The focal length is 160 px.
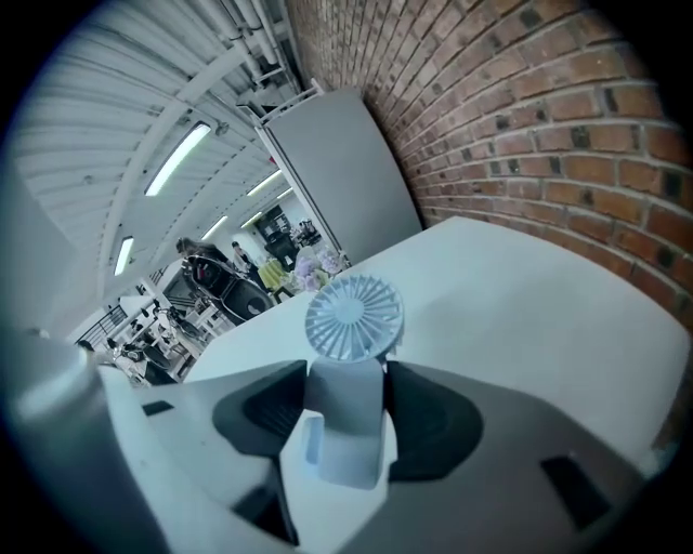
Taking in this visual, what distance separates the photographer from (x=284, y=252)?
2789 millimetres

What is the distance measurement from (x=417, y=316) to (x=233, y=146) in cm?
378.6

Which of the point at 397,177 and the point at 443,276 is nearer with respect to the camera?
the point at 443,276

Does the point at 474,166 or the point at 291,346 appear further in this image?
the point at 474,166

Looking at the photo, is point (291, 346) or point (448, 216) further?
point (448, 216)

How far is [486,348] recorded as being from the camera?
0.481ft

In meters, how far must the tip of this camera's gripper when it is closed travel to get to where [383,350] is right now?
0.037

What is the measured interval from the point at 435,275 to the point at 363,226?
65.4 centimetres

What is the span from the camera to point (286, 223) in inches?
162.55

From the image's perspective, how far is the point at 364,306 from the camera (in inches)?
3.97

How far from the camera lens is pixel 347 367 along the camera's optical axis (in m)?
0.086

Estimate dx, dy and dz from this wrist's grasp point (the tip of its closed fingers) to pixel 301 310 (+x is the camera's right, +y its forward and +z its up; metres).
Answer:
(-0.127, 0.353, -0.031)

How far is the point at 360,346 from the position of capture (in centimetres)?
9.0

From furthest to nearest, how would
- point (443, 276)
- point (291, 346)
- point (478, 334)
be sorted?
point (291, 346)
point (443, 276)
point (478, 334)

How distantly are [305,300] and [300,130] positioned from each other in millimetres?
830

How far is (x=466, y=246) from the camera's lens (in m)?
0.312

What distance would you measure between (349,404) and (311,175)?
915 mm

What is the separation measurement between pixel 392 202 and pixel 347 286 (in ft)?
2.868

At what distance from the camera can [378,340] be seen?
8.9 cm

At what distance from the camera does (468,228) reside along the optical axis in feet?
1.186

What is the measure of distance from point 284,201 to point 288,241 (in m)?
1.947

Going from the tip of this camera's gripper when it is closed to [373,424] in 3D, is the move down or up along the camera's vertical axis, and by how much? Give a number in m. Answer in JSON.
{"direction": "down", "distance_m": 0.023}

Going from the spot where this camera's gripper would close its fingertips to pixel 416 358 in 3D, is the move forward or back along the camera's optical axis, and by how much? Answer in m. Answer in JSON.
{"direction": "forward", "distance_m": 0.081}

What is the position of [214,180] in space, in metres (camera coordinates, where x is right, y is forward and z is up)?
(-2.780, 2.556, 2.112)

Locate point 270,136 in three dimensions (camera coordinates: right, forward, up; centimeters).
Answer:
(-39.5, 62.9, 73.3)

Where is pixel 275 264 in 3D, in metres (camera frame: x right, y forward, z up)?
(-1.663, 3.586, 0.376)

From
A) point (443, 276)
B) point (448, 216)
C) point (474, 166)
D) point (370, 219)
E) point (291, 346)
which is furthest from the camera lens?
point (370, 219)
